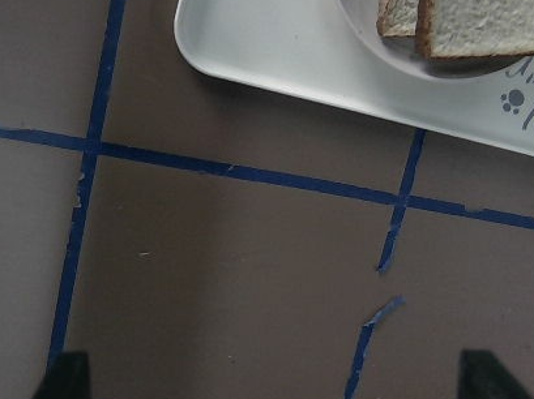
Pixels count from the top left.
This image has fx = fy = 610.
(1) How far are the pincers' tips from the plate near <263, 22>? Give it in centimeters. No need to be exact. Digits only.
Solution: 30
